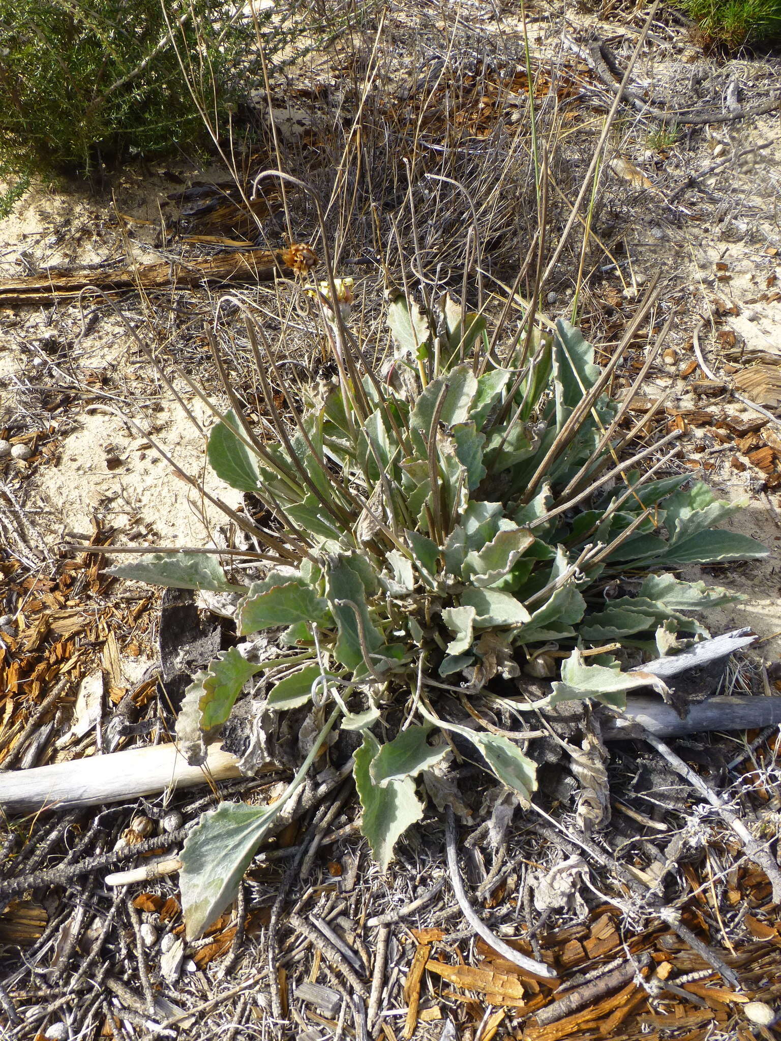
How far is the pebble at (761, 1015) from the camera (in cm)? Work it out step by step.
Edge pixels: (743, 1004), (774, 1020)
Physical span ≈ 2.3 cm
Span in the image = √((774 - 743)² + (1020 - 1004)²) = 35 px
Focal length ≈ 820 px
Distance from the camera = focal length × physical span / span in the image = 820 × 2.3 / 35 = 53.9 cm
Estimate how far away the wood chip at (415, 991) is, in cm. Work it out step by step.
Edge pixels: (422, 944), (404, 1037)
Physical span ≈ 6.6 cm
Span in the image = √((422 - 404)² + (1037 - 944)²) = 95 px
Distance from the camera = focal length × physical span / span in the image = 820 × 6.6 / 95 = 57.0 cm
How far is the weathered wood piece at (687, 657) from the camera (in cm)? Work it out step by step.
Edge pixels: (634, 671), (749, 628)
Physical span ≈ 8.8 cm
Span in the image = √((749 - 634)² + (671 - 628)²) = 123 px
Distance from the camera = focal length × physical span / span in the image = 820 × 8.8 / 123 = 58.7 cm
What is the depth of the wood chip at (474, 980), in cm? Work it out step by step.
Edge pixels: (425, 968), (524, 990)
Physical span ≈ 7.0 cm
Span in the image = √((524 - 425)² + (990 - 968)²) = 101 px
Distance from the camera = focal length × physical span / span in the image = 820 × 7.0 / 101 = 56.8 cm
